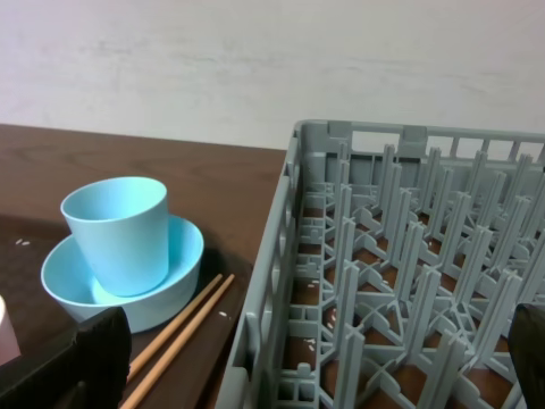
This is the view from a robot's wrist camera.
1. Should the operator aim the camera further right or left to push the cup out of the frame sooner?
right
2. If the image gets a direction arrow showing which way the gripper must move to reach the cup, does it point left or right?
left
